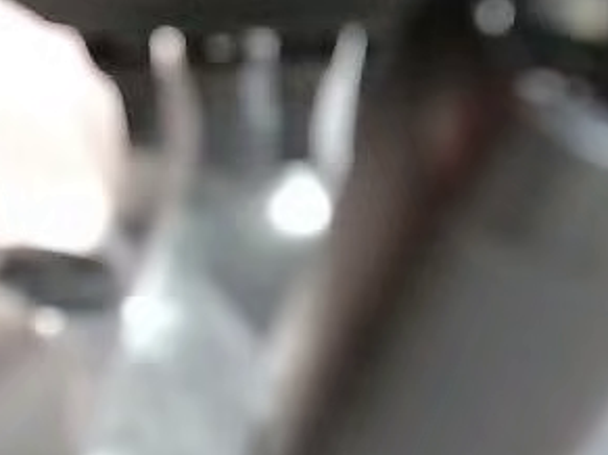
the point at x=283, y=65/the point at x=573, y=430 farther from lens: the point at x=283, y=65
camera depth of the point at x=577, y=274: 5.3 centimeters
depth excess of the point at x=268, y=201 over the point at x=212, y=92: 5.7 centimeters
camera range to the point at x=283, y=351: 8.6 centimeters
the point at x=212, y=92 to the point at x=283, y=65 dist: 2.1 centimeters
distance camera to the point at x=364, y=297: 6.5 centimeters
